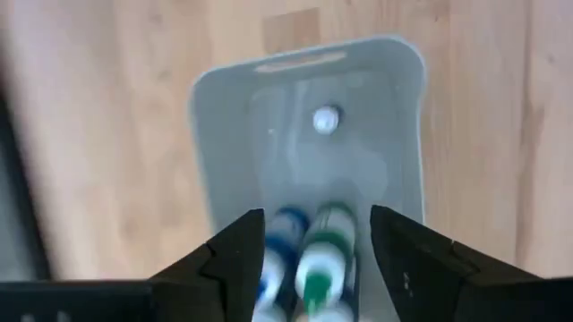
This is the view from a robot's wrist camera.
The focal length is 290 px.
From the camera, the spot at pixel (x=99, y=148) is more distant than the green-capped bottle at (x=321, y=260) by 15.2 centimeters.
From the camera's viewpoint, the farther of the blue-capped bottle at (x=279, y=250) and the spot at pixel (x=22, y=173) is the spot at pixel (x=22, y=173).
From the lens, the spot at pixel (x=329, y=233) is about 20.4 centimeters away.
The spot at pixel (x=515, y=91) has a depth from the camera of 21.3 centimeters.
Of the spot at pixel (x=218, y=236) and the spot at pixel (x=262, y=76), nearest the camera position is the spot at pixel (x=218, y=236).
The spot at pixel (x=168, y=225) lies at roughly 32.4 centimeters from the camera.
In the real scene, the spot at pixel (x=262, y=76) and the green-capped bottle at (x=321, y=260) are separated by 15.7 centimeters, point to point.
